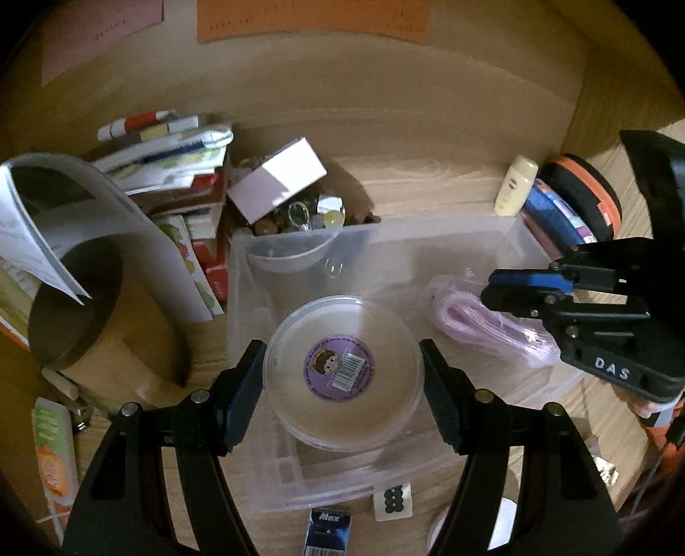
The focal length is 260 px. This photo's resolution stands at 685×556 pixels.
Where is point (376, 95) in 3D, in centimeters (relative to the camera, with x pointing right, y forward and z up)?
(3.3, 21.1, 17.6)

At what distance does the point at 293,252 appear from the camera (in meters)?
0.190

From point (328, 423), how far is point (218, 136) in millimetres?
168

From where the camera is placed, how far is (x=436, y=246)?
0.221 m

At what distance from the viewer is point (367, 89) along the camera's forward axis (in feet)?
0.670

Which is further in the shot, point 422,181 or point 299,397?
point 422,181

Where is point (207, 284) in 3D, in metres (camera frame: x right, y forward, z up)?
(-0.105, 0.186, -0.006)

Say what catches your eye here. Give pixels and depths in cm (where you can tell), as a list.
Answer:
- pink bag (480, 329)
- cardboard tube (99, 308)
- clear plastic bin (450, 240)
- cream bottle (516, 184): 28.8 cm
- round clear tub (343, 372)
- white box (278, 180): 18.1 cm

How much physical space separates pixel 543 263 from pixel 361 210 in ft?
0.698

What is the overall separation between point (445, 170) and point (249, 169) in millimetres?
241

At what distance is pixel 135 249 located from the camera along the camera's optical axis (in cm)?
12.9

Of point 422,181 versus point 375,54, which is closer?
point 375,54

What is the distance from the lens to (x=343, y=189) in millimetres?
285

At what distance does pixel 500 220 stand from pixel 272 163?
20.7cm

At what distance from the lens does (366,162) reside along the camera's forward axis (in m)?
0.268

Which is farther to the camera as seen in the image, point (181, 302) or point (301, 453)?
point (181, 302)

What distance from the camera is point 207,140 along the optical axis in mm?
134

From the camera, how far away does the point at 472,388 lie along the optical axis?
7.6 centimetres
